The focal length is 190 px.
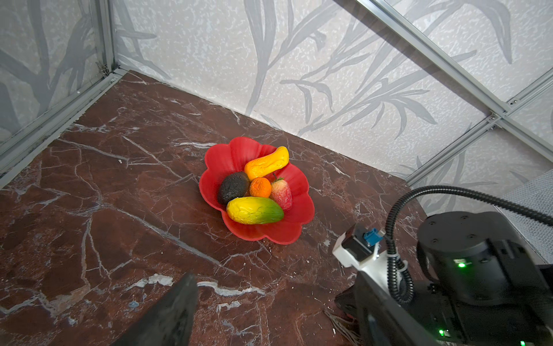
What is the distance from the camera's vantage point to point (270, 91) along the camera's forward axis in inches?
24.54

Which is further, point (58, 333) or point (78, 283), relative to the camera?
point (78, 283)

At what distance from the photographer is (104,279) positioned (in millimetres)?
252

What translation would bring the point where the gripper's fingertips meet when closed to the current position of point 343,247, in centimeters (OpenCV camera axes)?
(8.7, 3.9, 15.3)

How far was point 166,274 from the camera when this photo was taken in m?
0.28

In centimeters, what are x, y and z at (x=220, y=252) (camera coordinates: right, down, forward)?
(-9.6, 13.1, 33.8)

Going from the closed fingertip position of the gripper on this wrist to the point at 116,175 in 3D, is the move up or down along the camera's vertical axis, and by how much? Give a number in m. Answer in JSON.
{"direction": "up", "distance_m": 0.046}

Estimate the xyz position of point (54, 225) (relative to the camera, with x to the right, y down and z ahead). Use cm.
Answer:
(-29.9, 6.7, 26.2)

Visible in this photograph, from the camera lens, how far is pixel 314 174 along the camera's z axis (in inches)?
23.91

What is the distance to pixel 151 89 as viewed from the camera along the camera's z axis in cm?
50.8

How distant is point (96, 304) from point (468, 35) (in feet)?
3.12

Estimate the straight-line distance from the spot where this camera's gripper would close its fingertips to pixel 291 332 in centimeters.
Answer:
29.0

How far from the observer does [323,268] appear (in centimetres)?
41.1

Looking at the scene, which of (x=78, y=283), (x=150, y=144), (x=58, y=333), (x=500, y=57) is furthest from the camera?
(x=500, y=57)

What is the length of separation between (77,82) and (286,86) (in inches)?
20.94

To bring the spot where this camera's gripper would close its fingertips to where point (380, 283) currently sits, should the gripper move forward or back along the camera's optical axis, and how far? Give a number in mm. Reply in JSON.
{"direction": "forward", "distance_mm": 135}

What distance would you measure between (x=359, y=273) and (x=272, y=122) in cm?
64.3

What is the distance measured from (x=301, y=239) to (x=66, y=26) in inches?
25.15

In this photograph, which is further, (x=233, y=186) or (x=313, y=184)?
(x=313, y=184)

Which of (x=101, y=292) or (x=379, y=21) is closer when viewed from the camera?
(x=101, y=292)

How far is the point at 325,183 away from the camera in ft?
1.98

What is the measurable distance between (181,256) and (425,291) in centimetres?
33.3

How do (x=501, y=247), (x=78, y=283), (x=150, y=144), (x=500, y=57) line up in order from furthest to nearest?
(x=500, y=57), (x=150, y=144), (x=78, y=283), (x=501, y=247)

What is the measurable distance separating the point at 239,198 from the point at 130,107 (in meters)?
0.33

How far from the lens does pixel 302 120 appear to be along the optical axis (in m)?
0.70

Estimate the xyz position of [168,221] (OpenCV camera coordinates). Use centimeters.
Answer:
(-18.2, 7.9, 33.0)

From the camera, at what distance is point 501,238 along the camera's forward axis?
16.0 centimetres
